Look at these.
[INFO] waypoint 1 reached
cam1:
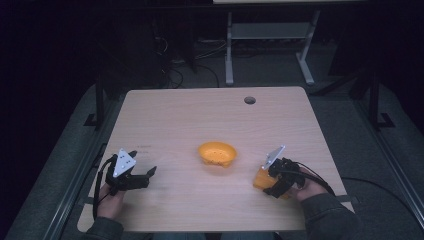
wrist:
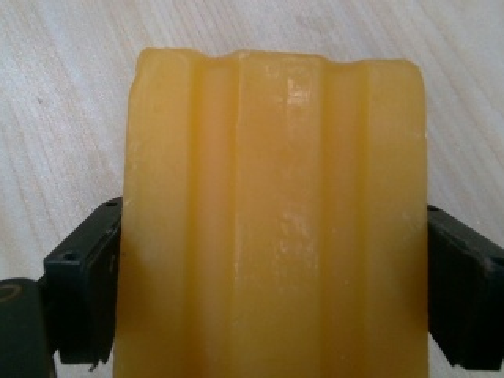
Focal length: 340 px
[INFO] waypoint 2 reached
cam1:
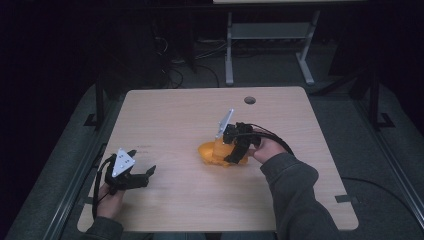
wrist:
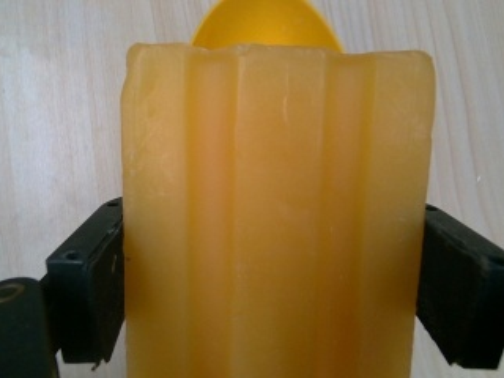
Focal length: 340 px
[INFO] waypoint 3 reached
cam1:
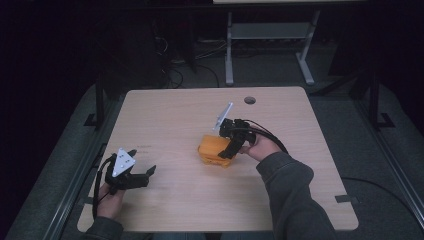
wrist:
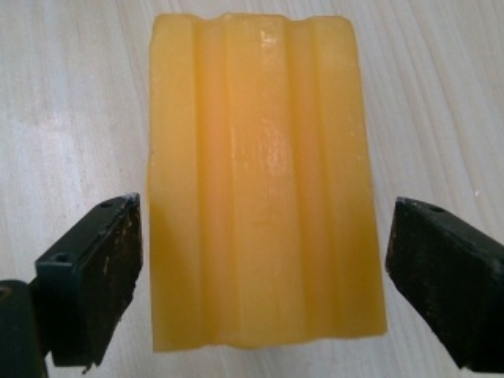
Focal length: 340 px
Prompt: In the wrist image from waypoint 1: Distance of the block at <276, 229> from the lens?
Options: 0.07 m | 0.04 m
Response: 0.07 m

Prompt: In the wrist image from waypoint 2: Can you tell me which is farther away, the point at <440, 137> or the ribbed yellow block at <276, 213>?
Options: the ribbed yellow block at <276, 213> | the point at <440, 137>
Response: the point at <440, 137>

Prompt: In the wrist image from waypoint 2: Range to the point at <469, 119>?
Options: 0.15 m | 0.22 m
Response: 0.22 m

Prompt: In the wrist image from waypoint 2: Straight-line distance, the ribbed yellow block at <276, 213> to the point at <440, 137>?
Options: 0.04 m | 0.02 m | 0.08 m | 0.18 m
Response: 0.18 m

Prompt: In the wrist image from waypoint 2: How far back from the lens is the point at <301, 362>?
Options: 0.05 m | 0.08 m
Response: 0.08 m

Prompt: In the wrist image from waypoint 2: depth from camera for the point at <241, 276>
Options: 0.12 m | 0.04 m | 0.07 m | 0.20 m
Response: 0.07 m

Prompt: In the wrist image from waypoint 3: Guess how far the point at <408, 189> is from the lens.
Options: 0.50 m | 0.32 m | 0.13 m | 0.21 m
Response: 0.21 m

